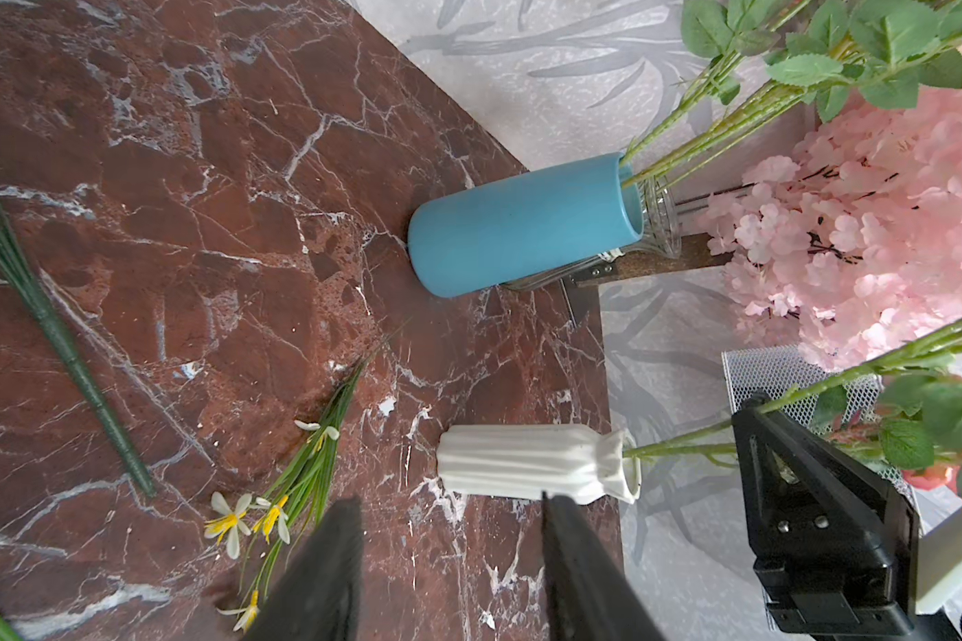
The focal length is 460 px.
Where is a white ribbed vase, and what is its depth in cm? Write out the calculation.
Position in the image: (519, 464)
Endpoints: (538, 425), (538, 499)
Apparent size = 499 - 425 = 74 px
Actual size ≈ 6.4 cm
Distance from the camera = focal length · actual size / apparent size = 460 · 6.4 / 74 = 39.8 cm
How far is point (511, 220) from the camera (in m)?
0.41
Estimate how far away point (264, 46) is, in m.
0.39
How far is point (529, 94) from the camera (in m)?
0.64
